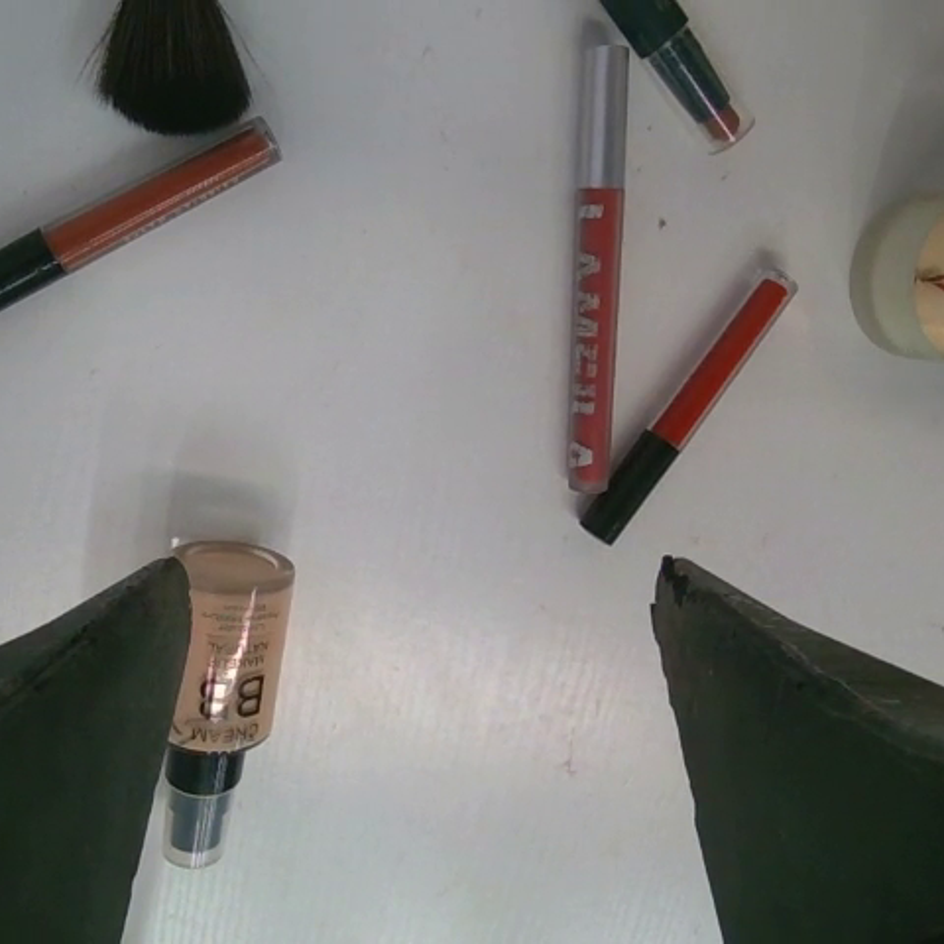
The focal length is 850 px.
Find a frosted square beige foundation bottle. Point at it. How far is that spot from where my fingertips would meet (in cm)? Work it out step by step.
Where the fingertips would meet: at (419, 576), depth ≈ 14.9 cm
Frosted square beige foundation bottle: at (242, 579), depth ≈ 23.2 cm
Ahead = object depth - fingertip depth = 23.2 - 14.9 = 8.3 cm
Right of the fingertips ≈ -5.0 cm
Down from the fingertips ≈ 1.1 cm
Straight-line distance = √(ahead² + right² + down²) = √(8.3² + (-5.0)² + 1.1²) = 9.8 cm
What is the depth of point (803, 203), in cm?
27.8
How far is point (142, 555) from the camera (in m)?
0.254
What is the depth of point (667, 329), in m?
0.276
